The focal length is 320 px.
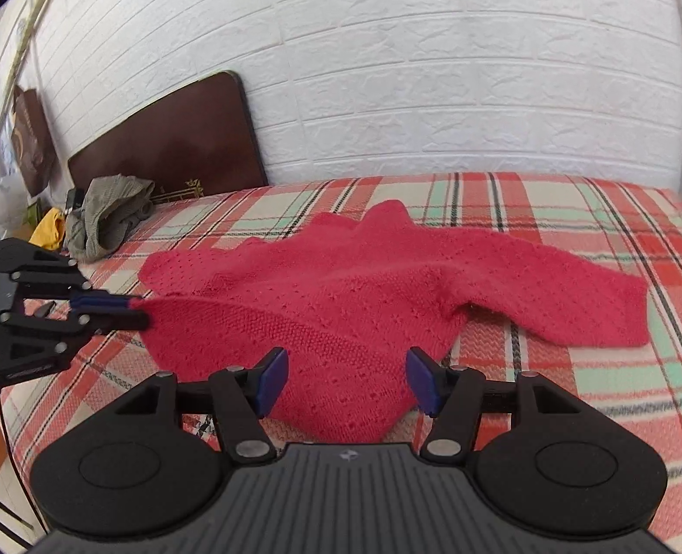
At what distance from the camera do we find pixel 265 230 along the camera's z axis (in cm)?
43.6

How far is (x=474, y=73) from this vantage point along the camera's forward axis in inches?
15.26

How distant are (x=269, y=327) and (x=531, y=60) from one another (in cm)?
49.8

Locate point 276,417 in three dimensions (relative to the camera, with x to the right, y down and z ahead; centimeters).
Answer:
(-4.0, 8.6, 18.6)

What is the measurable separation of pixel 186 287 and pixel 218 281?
0.160 feet

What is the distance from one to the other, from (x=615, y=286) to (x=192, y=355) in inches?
13.10

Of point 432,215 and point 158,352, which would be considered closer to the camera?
point 158,352

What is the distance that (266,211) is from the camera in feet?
1.585

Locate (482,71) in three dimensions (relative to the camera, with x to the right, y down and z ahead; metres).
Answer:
(0.208, -0.305, 0.381)

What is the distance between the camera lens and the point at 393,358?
0.636 ft

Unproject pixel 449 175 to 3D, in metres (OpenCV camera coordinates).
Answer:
(0.156, -0.148, 0.438)

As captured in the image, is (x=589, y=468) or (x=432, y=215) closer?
(x=589, y=468)

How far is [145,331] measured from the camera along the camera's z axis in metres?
0.200

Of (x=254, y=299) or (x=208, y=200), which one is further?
(x=208, y=200)

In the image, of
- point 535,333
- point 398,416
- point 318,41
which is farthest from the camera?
point 318,41

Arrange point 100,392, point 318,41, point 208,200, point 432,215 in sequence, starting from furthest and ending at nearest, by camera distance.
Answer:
1. point 208,200
2. point 318,41
3. point 432,215
4. point 100,392

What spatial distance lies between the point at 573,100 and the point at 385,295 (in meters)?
0.439

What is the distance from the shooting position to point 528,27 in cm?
30.8

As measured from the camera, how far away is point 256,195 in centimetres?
55.4

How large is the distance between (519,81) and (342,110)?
29.2cm

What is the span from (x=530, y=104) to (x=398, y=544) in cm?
53.6

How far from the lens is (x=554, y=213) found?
30.5 centimetres

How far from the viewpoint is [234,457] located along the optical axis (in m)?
0.053
